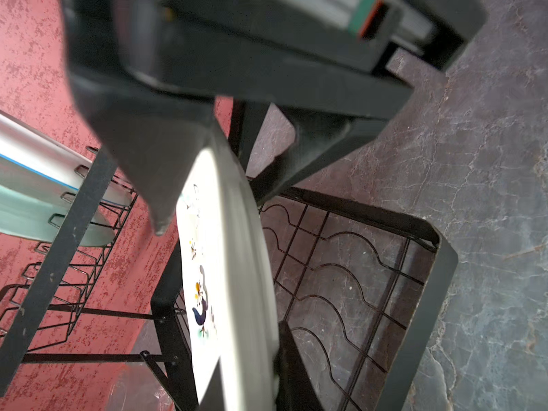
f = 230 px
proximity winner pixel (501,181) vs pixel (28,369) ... Pixel (501,181).
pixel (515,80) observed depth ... 0.22 meters.
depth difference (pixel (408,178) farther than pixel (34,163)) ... 0.09 meters.
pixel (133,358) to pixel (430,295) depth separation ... 0.13 meters.
